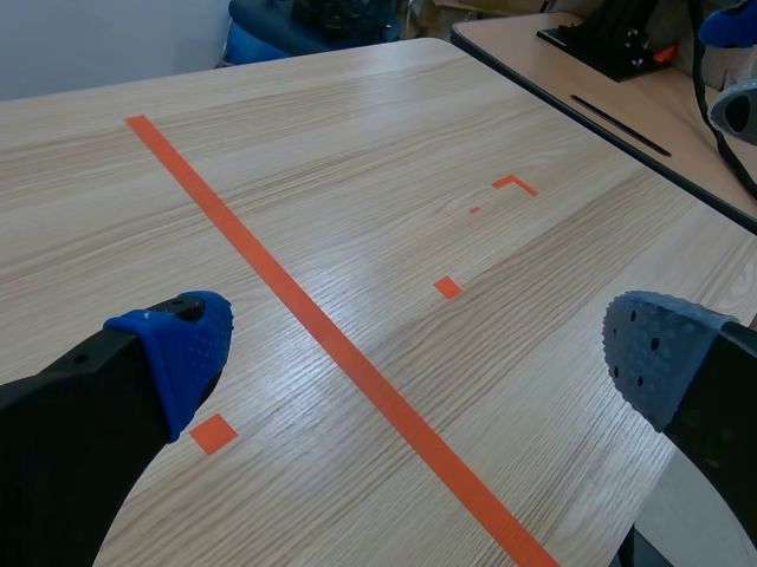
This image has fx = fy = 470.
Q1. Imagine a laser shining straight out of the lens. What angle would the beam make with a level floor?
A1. 47°

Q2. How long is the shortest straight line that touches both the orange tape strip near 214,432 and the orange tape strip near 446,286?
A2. 20 centimetres

